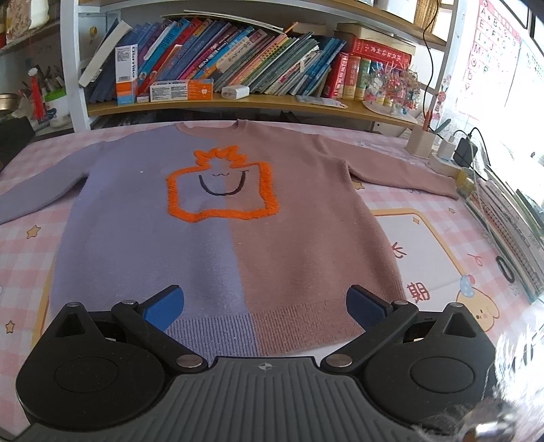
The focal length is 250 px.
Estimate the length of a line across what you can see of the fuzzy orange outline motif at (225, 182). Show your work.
Actual size ≈ 13.7 cm
Edges: (167, 186), (271, 180)
Size in pixels = sqrt((271 - 167)^2 + (186 - 180)^2) = 104 px
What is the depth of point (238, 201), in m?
0.30
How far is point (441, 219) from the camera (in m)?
0.35
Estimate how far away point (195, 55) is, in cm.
47.2
